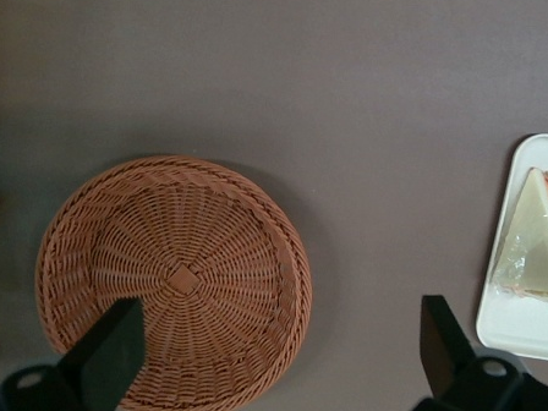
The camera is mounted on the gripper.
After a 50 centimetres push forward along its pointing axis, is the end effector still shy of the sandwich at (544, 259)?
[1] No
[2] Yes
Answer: [1] No
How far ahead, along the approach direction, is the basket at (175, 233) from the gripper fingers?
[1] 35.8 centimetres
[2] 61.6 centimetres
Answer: [1] 35.8 centimetres
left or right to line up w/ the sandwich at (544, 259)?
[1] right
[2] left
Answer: [1] right
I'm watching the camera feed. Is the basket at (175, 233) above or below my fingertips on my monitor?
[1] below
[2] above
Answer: [2] above
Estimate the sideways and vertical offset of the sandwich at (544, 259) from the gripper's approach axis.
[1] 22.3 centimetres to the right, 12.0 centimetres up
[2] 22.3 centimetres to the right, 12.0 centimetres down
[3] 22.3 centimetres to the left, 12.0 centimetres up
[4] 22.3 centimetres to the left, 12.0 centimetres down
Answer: [2] 22.3 centimetres to the right, 12.0 centimetres down
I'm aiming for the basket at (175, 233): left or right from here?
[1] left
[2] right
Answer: [1] left
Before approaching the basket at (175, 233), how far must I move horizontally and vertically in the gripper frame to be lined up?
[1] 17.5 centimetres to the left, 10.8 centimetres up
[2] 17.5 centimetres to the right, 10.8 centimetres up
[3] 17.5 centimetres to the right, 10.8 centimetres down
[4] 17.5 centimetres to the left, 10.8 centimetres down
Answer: [4] 17.5 centimetres to the left, 10.8 centimetres down
